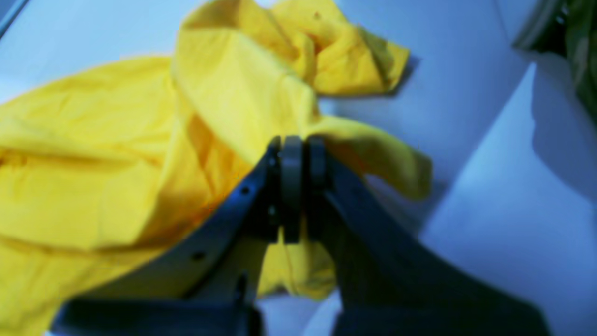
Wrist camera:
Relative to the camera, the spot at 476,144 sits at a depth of 9 inches.
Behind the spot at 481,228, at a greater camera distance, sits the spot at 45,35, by 7 inches.
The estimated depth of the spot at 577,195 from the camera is 8 inches.
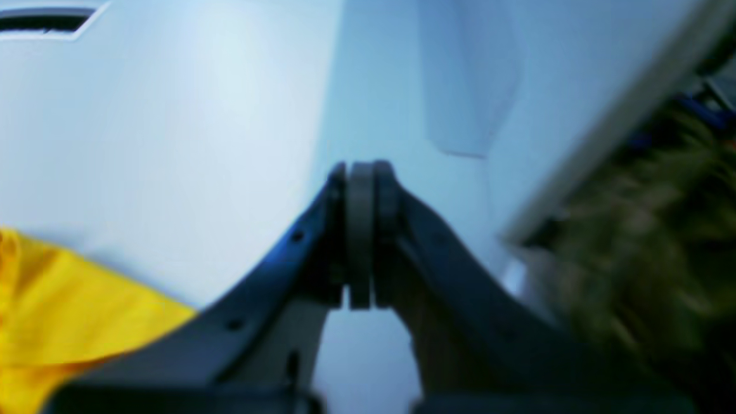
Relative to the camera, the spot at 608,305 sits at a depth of 11 inches.
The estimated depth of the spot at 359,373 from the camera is 10 inches.
